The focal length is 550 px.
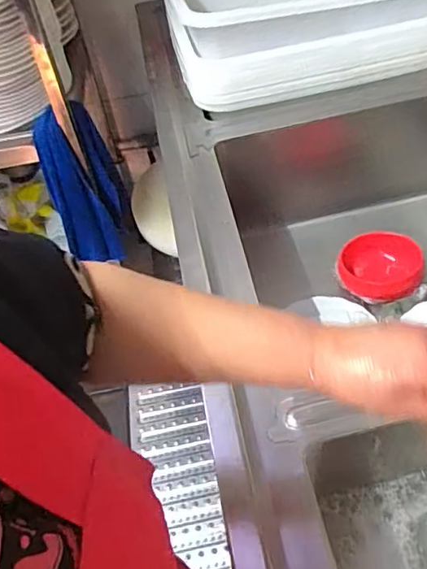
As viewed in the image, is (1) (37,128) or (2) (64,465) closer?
(2) (64,465)

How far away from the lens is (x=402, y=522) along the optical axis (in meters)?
0.657

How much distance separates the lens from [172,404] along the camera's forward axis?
1.868 feet

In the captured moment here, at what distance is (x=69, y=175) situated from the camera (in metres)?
1.115

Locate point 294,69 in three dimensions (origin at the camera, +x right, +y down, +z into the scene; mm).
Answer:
(147, -383, 953)

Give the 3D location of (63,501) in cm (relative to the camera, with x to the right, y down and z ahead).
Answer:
(-6.7, 9.8, 25.5)

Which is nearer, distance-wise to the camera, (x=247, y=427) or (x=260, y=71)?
(x=247, y=427)

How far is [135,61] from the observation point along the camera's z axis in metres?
1.550

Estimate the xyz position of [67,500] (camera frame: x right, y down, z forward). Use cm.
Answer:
(-6.5, 9.8, 25.7)

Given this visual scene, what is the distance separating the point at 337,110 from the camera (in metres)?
0.964

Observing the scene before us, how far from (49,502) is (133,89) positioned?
1.545m

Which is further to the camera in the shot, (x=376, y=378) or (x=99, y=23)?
(x=99, y=23)

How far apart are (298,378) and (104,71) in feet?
4.735

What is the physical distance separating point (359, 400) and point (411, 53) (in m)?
0.810

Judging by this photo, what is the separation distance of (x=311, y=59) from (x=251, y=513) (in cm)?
75.8

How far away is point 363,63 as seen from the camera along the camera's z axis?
96.3cm

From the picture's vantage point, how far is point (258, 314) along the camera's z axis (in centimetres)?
41.6

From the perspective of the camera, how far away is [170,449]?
54.7cm

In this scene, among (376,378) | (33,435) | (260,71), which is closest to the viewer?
(33,435)

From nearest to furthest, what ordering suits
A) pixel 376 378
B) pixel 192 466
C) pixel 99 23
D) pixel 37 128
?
pixel 376 378 < pixel 192 466 < pixel 37 128 < pixel 99 23

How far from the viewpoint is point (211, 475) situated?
20.38 inches

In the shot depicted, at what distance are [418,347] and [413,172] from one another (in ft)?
2.700

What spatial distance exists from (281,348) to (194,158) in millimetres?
587
